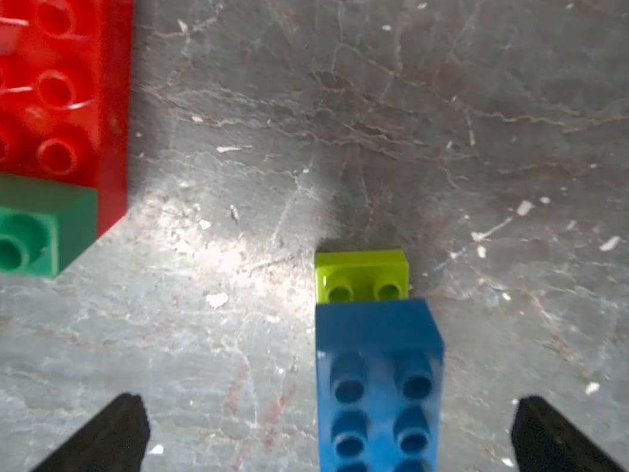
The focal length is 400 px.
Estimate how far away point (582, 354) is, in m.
0.160
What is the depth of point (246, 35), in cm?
11.9
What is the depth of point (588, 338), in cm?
15.8
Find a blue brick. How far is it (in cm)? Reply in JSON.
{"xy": [379, 341], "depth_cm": 9.8}
